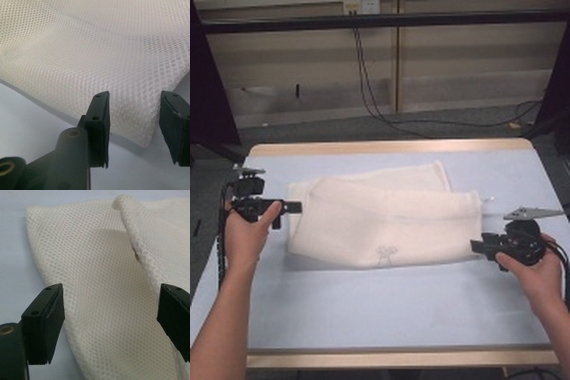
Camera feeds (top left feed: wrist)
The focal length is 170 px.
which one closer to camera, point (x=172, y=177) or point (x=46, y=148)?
point (x=172, y=177)
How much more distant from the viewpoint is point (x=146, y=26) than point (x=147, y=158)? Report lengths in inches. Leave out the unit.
2.6
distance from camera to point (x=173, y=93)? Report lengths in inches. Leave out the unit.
3.5
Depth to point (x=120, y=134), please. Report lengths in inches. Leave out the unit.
5.1
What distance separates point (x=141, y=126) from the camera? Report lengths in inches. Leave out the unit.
4.2
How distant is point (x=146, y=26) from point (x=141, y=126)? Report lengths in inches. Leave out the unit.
5.3
